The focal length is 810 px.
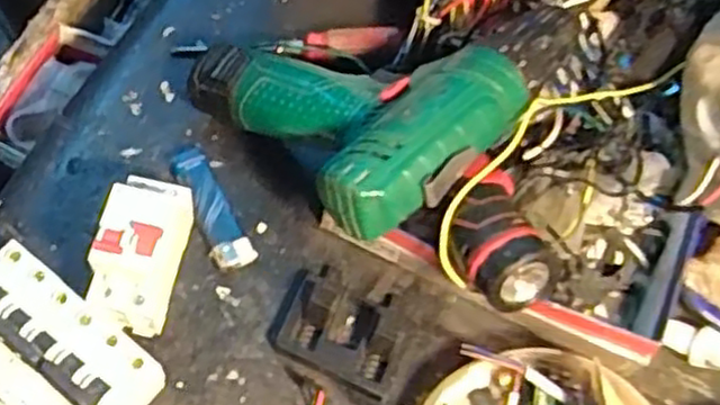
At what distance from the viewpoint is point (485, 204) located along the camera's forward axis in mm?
431

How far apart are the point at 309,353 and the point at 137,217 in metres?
0.123

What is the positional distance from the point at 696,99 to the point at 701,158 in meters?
0.034

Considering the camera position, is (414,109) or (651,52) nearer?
(414,109)

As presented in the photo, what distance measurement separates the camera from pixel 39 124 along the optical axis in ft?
1.953

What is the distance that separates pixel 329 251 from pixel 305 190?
4.5 centimetres

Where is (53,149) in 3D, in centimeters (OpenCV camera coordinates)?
(-19.7, -3.4, 50.0)

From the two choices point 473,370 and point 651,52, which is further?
point 651,52

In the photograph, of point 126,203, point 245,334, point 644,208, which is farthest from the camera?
point 644,208

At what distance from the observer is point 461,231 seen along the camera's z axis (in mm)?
424

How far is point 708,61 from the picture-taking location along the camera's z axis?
1.540 feet

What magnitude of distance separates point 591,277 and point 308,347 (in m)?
0.170

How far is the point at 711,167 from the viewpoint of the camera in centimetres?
44.5

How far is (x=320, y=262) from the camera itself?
0.488 metres

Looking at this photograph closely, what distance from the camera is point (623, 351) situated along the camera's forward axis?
463 mm

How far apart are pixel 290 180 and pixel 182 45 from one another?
12.8cm

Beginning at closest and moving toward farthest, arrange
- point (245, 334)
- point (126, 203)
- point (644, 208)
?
point (126, 203) → point (245, 334) → point (644, 208)

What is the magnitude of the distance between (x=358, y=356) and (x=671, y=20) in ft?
0.991

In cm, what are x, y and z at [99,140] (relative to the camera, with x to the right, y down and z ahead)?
(-16.9, -4.0, 50.7)

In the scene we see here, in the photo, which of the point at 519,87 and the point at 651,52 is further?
the point at 651,52

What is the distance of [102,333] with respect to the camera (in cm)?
40.7

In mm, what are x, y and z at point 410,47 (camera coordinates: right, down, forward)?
(31, -97, 508)

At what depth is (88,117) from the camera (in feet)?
1.682
